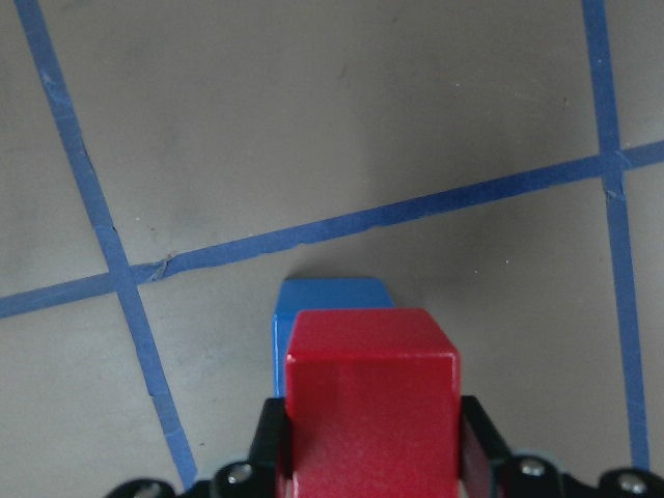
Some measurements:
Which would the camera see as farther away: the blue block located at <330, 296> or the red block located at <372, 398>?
blue block
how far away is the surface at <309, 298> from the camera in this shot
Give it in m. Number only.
0.203
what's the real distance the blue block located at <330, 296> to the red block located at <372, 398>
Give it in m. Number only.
0.070
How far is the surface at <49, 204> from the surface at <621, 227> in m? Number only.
0.268
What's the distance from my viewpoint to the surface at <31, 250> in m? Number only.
0.224
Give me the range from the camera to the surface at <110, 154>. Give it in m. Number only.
0.216
